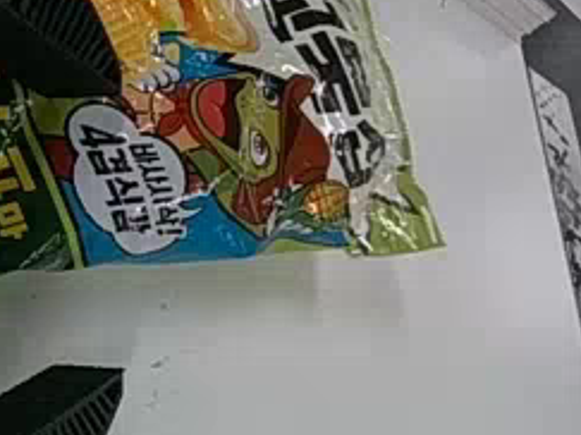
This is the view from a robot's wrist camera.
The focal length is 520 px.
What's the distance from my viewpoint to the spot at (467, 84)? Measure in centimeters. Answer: Around 46.0 cm
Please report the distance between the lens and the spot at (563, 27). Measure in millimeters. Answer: Around 3102 mm
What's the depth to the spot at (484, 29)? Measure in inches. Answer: Around 20.4 in
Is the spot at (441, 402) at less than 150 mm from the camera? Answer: Nope
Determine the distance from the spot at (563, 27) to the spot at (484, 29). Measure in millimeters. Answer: Around 3125 mm
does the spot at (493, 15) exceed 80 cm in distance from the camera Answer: Nope
